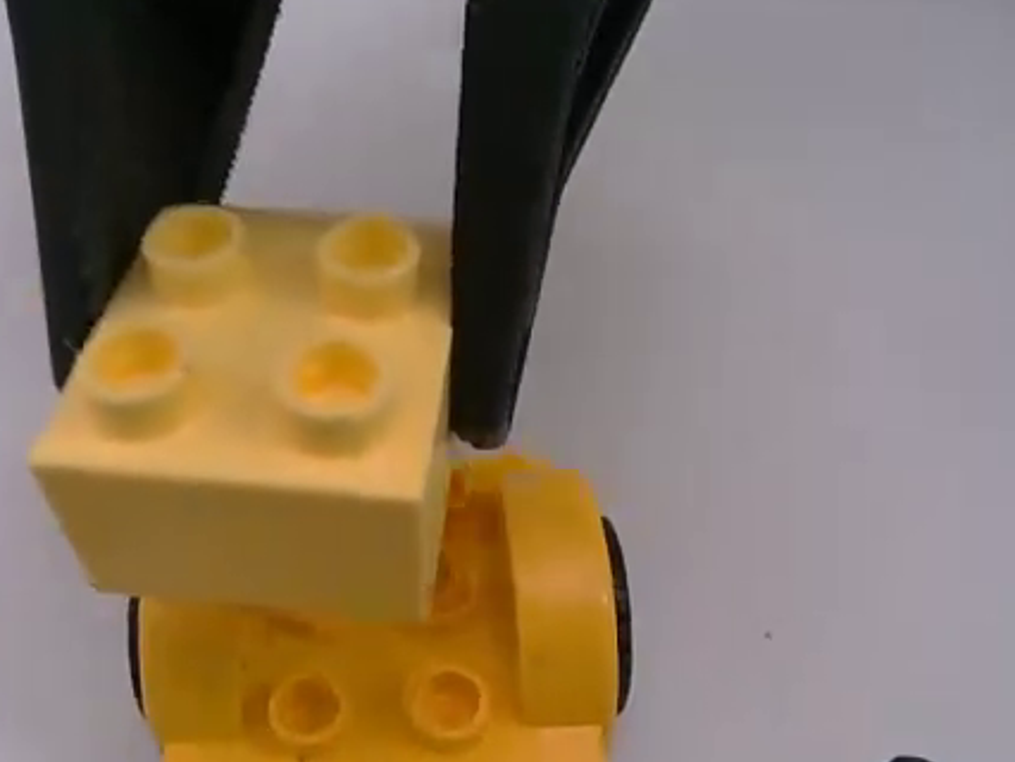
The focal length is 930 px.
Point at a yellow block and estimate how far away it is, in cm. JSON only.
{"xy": [258, 527], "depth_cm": 7.8}
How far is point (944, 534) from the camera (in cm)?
15.0
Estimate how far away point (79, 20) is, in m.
0.081
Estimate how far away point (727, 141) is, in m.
0.223
